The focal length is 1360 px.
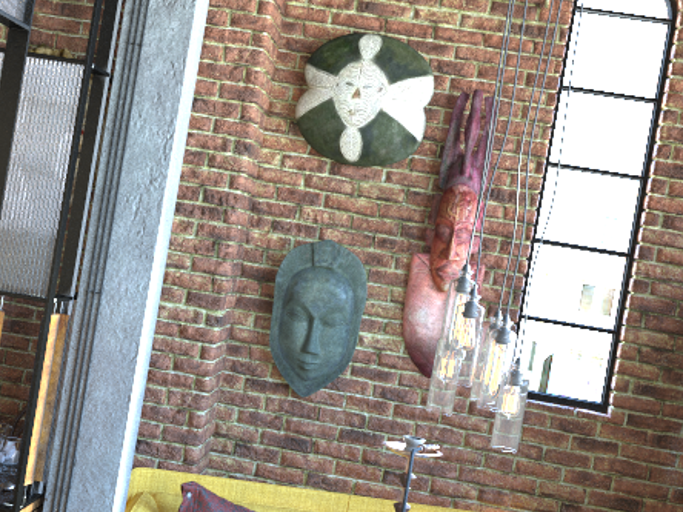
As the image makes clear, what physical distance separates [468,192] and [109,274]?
1.79 meters

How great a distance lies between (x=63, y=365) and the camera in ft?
13.3

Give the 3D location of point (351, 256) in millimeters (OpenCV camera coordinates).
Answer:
(36, 1, 5340)

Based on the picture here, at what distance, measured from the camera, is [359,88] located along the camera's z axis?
528 centimetres

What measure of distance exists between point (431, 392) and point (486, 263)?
150cm

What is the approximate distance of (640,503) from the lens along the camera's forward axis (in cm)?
537

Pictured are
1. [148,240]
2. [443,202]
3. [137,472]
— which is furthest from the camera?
[443,202]

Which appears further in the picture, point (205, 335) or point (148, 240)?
point (205, 335)

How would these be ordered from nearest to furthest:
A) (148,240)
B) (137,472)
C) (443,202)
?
(148,240)
(137,472)
(443,202)

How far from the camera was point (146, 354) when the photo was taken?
13.4 feet

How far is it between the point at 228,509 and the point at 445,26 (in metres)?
2.09

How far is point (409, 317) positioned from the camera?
5.37m

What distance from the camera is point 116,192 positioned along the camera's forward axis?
13.0 ft

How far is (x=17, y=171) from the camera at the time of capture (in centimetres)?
372

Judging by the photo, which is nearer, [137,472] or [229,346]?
[137,472]

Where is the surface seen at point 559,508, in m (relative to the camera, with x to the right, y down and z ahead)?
(0.86, 1.00, 5.39)

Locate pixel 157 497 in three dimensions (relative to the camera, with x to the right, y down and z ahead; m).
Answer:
(-0.68, 0.89, 4.95)

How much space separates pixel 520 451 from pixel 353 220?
113 centimetres

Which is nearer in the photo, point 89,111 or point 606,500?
point 89,111

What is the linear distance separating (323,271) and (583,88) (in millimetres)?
1264

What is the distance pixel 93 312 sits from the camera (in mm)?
3952

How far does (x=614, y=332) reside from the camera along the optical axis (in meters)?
5.46

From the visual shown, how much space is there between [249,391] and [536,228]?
1318mm
